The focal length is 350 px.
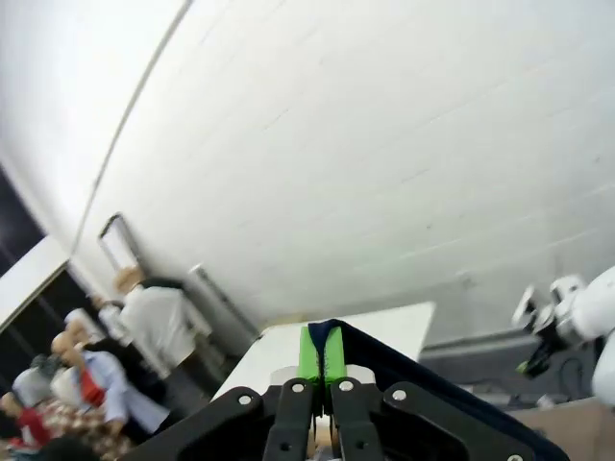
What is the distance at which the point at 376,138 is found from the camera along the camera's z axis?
5.022 ft

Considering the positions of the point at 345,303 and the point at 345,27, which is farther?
the point at 345,303

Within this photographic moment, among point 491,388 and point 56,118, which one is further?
point 56,118

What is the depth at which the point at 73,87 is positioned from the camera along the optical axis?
93.84 inches

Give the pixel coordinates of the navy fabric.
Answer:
(384, 361)

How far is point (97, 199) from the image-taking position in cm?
336.9

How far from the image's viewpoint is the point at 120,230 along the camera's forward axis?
327.3 centimetres

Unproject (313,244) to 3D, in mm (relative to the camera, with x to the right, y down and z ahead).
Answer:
(38, 81, 2155)

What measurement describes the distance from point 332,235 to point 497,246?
0.935m

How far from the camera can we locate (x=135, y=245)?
11.332 ft

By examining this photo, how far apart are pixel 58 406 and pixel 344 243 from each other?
2009 mm

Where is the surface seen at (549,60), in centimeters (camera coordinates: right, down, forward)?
(88.7, -62.6, 95.1)

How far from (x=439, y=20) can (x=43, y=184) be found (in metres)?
5.501

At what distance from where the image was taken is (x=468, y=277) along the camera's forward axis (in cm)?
174.6

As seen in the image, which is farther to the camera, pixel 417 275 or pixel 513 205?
pixel 417 275

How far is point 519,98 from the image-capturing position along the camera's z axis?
110.5cm

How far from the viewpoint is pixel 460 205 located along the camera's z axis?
59.99 inches

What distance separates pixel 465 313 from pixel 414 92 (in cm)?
132.1
